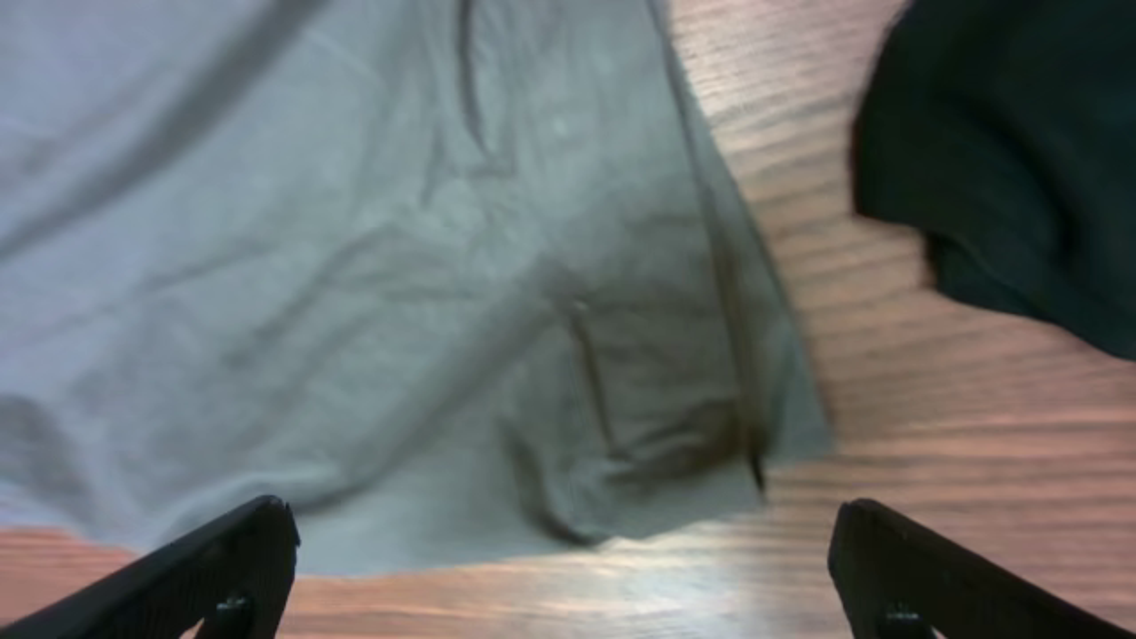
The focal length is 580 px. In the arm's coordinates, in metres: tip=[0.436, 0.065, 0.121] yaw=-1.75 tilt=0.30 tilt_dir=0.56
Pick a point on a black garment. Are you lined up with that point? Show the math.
Black garment: at (996, 144)
Going straight down, the gripper lands at: (633, 340)
Offset right in the image ≈ 0.104 m
Offset up in the image ≈ 0.069 m
Image right, in the arm's axes = (cos(yaw), sin(yaw)) = (cos(-1.75), sin(-1.75)) = (-0.178, -0.984)
Image up, in the arm's axes = (-sin(yaw), cos(yaw)) = (0.984, -0.178)
Move = offset right * image right + offset up * image up = 0.104 * (-0.178, -0.984) + 0.069 * (0.984, -0.178) = (0.049, -0.115) m
Target = tip + move = (0.436, 0.065) + (0.049, -0.115) = (0.485, -0.050) m
Distance to move = sqrt(0.049^2 + (-0.115)^2) = 0.125 m
Lined up (within 0.02 m)? 0.125 >= 0.02, so no
